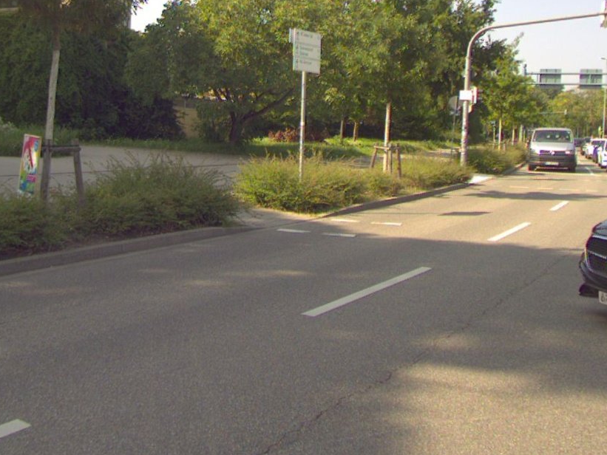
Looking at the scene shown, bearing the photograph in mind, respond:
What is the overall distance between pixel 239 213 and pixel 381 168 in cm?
660

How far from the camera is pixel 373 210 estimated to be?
1494 centimetres

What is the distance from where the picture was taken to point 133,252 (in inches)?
336

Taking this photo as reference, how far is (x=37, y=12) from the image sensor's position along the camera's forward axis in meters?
8.19

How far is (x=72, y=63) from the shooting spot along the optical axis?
31.1 metres

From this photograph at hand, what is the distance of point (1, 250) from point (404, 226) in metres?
6.84

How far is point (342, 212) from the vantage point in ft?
46.8

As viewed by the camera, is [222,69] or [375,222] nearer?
[375,222]

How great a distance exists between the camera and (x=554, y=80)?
7192 cm

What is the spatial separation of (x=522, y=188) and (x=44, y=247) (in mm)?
16971

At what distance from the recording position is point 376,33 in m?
19.2

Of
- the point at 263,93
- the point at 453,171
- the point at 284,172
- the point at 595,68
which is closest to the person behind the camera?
the point at 284,172

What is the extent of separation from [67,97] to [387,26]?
692 inches

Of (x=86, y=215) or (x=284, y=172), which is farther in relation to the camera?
(x=284, y=172)

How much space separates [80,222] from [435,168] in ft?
47.5

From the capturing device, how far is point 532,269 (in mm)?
8940

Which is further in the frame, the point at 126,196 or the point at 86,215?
the point at 126,196

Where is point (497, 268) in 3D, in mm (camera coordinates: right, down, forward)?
(2098, 407, 8891)

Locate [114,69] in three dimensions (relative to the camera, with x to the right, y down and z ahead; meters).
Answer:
(-9.34, -7.57, 35.39)

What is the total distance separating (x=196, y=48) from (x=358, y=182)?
44.3 feet

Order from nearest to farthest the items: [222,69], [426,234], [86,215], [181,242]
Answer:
[86,215], [181,242], [426,234], [222,69]

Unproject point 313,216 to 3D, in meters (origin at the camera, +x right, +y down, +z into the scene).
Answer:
(0.15, -0.18, 13.25)

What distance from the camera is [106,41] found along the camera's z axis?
35663mm
